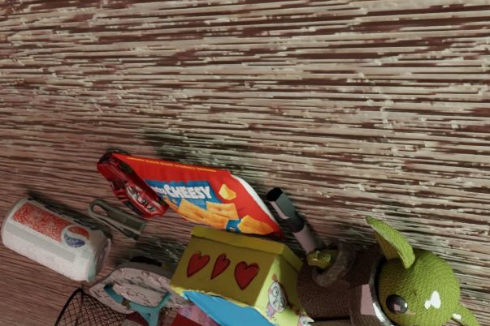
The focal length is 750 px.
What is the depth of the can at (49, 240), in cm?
102.1
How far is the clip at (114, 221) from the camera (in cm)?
92.4
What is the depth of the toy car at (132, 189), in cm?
79.7
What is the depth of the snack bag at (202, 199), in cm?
72.2
